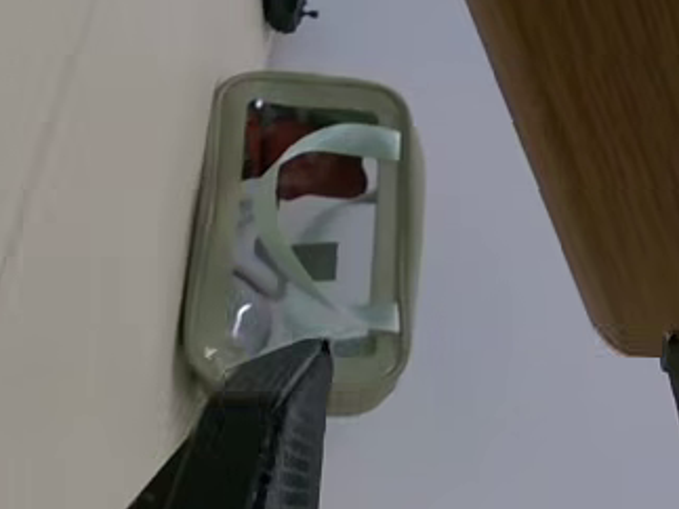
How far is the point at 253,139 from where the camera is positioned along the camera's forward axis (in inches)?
21.59

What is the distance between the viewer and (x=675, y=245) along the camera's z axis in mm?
108

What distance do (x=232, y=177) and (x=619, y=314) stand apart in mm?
421

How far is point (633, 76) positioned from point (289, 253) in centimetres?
42.2

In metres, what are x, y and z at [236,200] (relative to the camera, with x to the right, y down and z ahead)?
(-0.062, -0.033, 0.519)

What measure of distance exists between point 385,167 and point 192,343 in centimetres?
17.6

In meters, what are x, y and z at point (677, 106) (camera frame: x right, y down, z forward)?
(0.038, -0.017, 0.092)

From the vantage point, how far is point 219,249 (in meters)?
0.506

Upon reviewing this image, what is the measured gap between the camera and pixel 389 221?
54.4 cm

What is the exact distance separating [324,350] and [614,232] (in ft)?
0.142

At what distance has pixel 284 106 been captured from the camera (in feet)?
1.841

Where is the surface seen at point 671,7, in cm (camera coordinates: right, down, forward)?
(3.7, -2.7, 9.0)

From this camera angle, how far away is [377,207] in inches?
21.74

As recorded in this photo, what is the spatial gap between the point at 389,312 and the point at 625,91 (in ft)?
1.410

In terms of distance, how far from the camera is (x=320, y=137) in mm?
549

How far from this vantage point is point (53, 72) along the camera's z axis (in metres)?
0.321

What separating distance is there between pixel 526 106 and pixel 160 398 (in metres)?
0.402

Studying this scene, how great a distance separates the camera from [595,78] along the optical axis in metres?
0.090
